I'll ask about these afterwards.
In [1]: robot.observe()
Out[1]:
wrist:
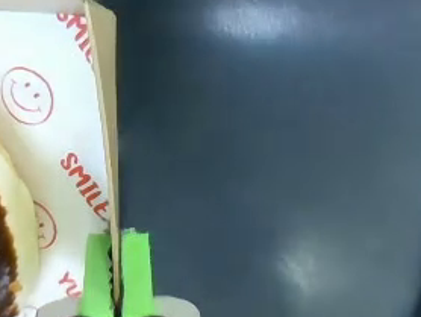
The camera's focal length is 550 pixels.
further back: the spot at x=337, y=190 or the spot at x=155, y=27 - the spot at x=337, y=190
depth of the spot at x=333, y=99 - 14.1 in
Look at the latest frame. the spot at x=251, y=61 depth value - 13.5 in
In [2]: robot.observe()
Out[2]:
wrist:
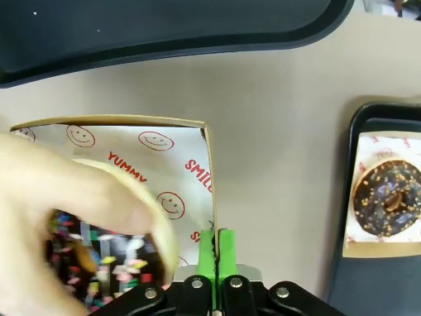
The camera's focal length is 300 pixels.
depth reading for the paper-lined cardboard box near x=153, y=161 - 5.8 in
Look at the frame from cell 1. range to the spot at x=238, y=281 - 16.5 in
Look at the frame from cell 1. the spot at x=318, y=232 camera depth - 15.9 in
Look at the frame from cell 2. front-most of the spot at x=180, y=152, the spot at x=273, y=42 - the spot at x=180, y=152
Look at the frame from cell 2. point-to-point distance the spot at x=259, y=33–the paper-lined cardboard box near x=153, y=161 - 7.9 in
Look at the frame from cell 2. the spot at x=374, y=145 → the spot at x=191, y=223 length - 9.1 in
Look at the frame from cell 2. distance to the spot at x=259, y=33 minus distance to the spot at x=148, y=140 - 5.5 in
